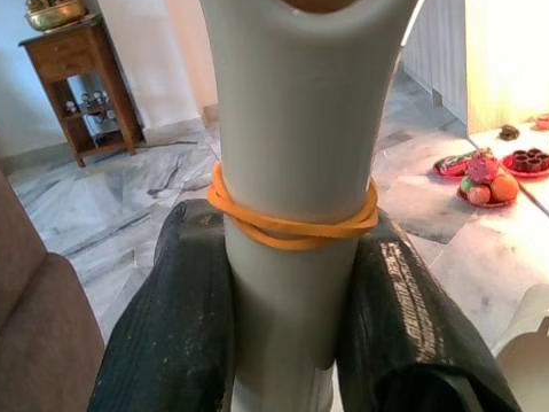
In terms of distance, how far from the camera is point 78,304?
2.944 feet

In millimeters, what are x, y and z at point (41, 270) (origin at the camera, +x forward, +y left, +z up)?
(823, 422, -117)

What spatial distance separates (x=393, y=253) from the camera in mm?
78

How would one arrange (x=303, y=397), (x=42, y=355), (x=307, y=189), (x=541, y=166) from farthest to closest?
1. (x=541, y=166)
2. (x=42, y=355)
3. (x=303, y=397)
4. (x=307, y=189)

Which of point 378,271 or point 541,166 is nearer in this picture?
point 378,271

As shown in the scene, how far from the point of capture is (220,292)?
0.223 ft

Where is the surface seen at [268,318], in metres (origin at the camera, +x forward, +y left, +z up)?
(0.073, 0.001, -0.018)

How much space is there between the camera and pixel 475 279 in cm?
122.9

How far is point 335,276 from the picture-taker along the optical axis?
0.232 ft

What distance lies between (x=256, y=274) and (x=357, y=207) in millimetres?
18

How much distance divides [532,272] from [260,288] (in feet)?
4.33

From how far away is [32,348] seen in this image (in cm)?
75.7

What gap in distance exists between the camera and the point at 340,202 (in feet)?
0.21

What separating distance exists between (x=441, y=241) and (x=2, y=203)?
3.732ft

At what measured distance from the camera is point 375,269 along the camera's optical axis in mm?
76

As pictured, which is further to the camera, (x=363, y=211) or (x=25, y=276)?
(x=25, y=276)

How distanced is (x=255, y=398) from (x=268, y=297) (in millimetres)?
27

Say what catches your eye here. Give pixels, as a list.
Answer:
- cream broom handle (293,147)
- orange rubber band (289,224)
